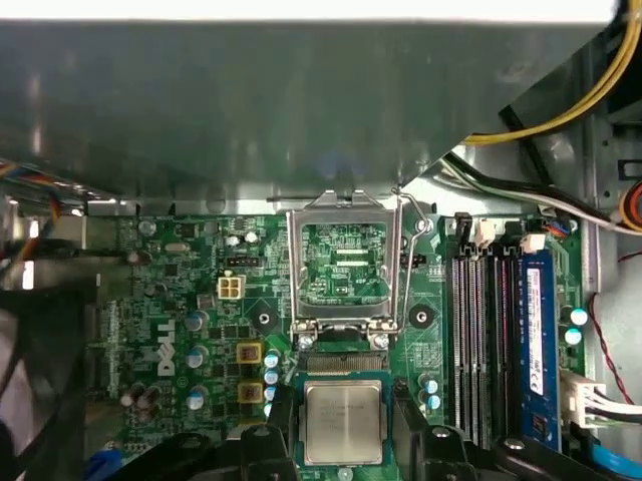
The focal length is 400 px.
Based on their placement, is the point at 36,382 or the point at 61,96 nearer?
the point at 61,96

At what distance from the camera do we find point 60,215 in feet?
0.512

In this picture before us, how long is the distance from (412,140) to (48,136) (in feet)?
0.300

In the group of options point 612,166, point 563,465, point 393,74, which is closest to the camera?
point 393,74

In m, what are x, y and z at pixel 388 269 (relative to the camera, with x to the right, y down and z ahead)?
(0.031, 0.011, 0.181)

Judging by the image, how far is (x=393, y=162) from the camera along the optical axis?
0.415 ft

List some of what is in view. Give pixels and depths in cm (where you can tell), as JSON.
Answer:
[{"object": "socket", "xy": [346, 364]}, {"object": "cpu", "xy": [342, 426], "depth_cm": 14.7}]

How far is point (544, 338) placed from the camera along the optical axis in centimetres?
16.5

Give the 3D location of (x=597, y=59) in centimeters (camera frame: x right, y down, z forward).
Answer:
(14.4, -9.7, 20.4)

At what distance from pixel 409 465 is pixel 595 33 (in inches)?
4.31

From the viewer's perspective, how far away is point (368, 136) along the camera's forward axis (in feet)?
0.328

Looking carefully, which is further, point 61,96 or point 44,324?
point 44,324

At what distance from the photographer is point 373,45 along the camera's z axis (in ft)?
0.188

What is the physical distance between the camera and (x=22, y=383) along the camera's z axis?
117 mm

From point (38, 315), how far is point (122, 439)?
96mm

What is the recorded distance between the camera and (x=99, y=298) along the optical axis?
0.525 feet

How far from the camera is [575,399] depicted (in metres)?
0.170

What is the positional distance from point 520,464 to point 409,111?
0.089 metres
